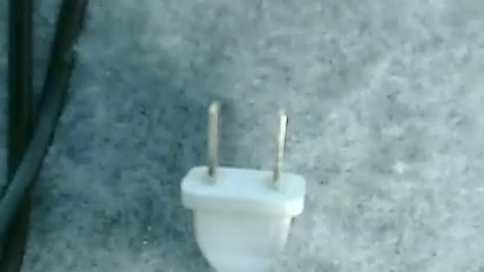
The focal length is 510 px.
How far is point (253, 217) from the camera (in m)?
0.112
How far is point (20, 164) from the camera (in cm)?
13.1
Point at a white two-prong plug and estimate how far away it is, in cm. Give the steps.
Location: (244, 209)
Endpoints: (183, 200), (286, 239)
Size in pixels = √((286 − 183)² + (239 − 200)²) = 110 px
True size ≈ 2.4 cm
Distance = focal length × true size ÷ size in pixels = 510 × 2.4 ÷ 110 = 11.1 cm
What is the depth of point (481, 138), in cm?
14.9
